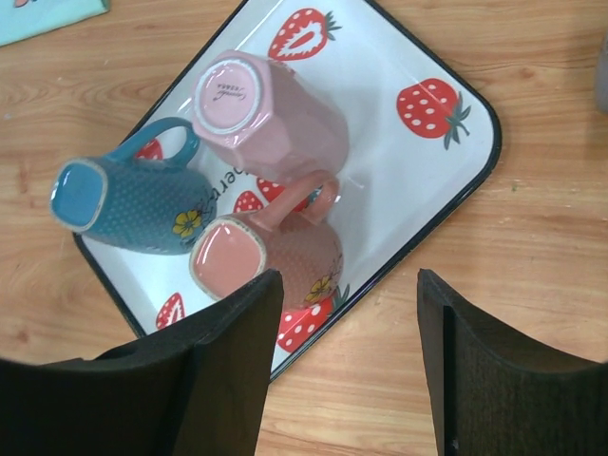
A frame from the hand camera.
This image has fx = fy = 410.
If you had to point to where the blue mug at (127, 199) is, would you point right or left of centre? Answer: Left.
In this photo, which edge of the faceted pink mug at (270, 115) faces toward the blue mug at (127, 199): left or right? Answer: Left.
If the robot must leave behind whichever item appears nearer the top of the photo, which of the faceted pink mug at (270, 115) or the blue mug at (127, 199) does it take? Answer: The blue mug.
